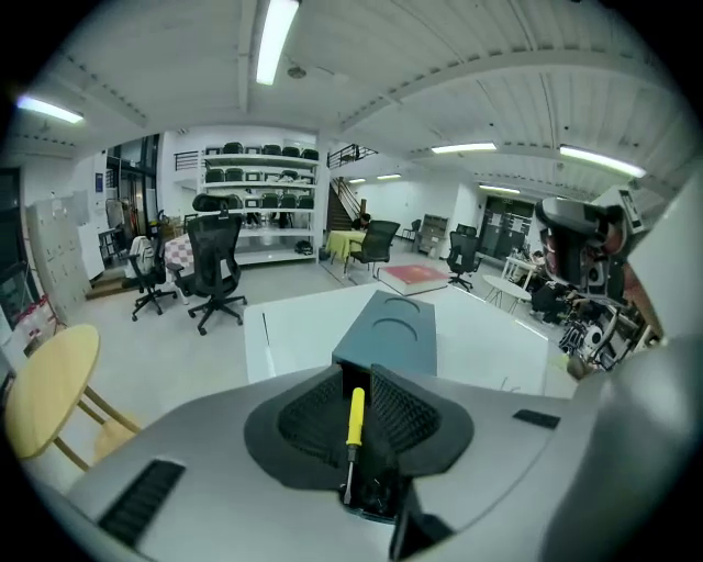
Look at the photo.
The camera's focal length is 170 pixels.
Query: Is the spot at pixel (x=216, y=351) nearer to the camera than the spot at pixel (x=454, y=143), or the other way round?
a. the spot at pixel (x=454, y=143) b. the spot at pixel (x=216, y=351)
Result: b
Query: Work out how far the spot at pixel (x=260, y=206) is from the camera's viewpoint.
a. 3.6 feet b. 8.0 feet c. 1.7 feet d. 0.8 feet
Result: b
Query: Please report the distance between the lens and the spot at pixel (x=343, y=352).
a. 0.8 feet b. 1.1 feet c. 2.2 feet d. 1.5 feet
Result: a
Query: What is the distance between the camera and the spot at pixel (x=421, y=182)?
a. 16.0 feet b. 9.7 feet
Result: a
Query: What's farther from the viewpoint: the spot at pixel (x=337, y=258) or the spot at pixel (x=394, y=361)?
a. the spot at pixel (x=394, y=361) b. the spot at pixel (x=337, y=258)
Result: b
